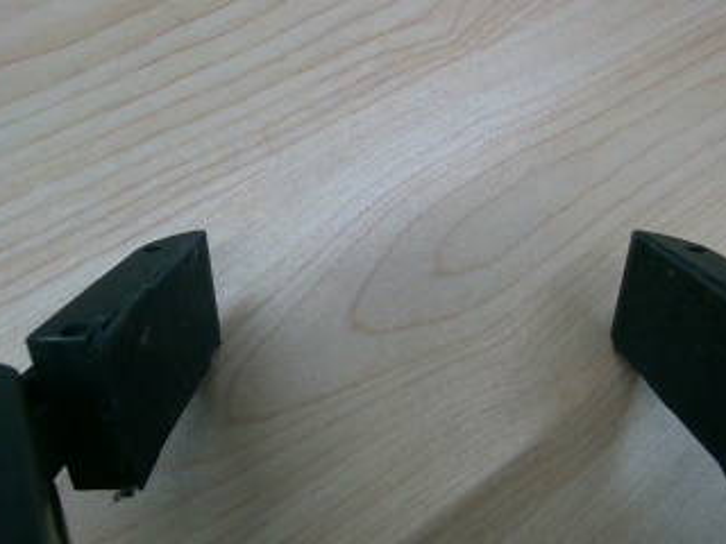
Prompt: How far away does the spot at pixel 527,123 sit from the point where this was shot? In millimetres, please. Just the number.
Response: 130

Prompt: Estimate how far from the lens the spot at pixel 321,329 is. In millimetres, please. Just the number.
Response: 109

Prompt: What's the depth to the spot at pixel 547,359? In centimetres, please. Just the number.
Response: 10.6

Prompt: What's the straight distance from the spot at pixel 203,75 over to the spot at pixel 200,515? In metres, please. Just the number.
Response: 0.107

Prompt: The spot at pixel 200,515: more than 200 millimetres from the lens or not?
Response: No.

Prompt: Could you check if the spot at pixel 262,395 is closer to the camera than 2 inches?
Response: No.

